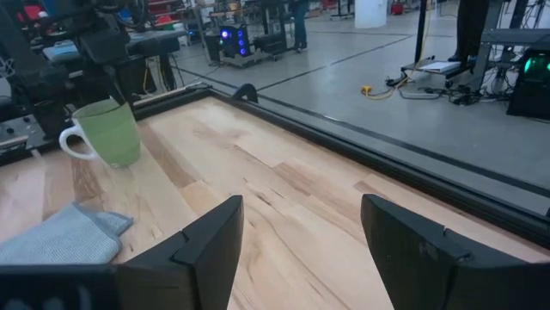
### depth of the spot at pixel (55, 260)
No need to be exact. Say it as you would aloud.
thirty-one centimetres

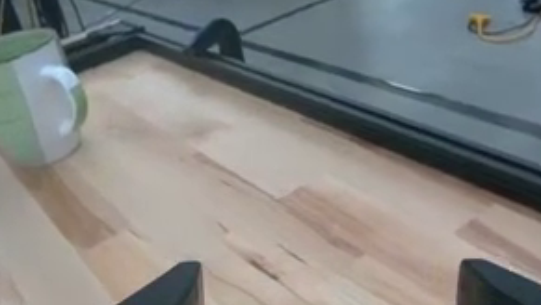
### depth of the spot at pixel (290, 43)
No need to be exact. Say it as you would aloud.
three hundred thirty-five centimetres

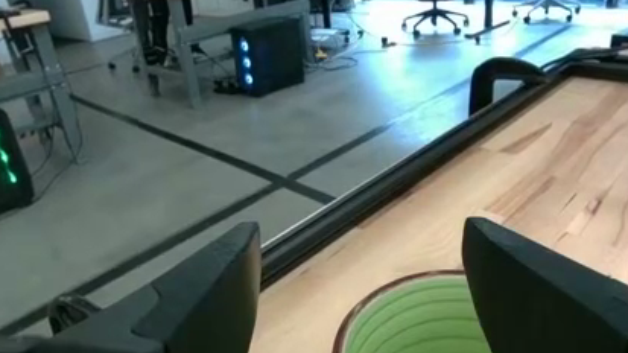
### depth of the spot at pixel (566, 183)
No need to be exact. Say it as you would aloud.
forty-six centimetres

